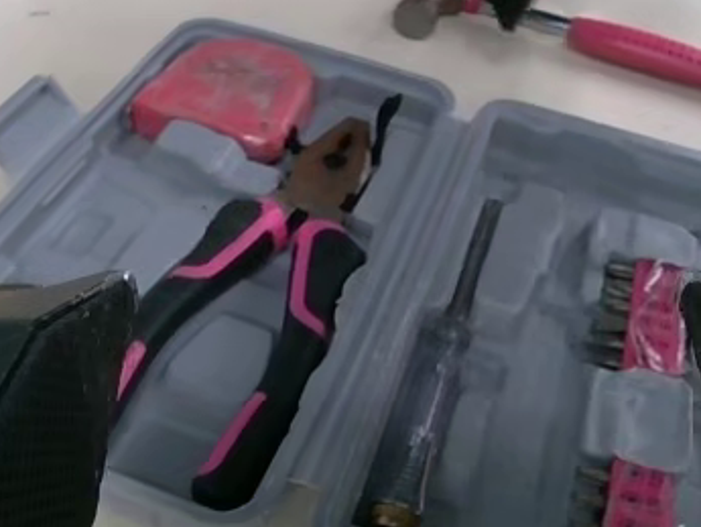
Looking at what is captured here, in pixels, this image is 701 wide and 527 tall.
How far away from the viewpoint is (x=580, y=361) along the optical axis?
24.1 centimetres

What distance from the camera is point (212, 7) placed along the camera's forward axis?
36.7 centimetres

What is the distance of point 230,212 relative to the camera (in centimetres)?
26.1

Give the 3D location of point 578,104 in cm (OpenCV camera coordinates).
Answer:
(9.7, -6.8, 34.3)

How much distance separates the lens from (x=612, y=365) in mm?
239

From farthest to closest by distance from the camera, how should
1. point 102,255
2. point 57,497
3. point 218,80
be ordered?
point 218,80
point 102,255
point 57,497

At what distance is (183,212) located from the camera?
26.5 centimetres

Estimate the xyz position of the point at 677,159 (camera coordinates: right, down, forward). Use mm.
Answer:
(120, -38, 296)

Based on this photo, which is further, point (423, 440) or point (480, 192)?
point (480, 192)

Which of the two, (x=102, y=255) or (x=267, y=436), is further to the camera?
(x=102, y=255)

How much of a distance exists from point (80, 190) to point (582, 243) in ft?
0.56

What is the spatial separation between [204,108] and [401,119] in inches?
2.97

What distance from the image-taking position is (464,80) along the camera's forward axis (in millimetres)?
345

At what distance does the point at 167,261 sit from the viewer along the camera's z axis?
9.86 inches

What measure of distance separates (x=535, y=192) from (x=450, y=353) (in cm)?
7.8

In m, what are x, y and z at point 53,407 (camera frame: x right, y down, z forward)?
(-0.027, 0.013, 0.074)

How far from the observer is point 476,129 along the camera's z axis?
0.29 meters

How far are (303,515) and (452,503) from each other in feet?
0.12

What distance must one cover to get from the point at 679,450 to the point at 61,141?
8.35 inches

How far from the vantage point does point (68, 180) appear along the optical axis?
0.27 meters

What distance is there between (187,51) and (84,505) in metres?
0.25

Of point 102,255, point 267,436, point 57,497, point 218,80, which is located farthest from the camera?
point 218,80

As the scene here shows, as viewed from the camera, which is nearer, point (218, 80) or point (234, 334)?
point (234, 334)
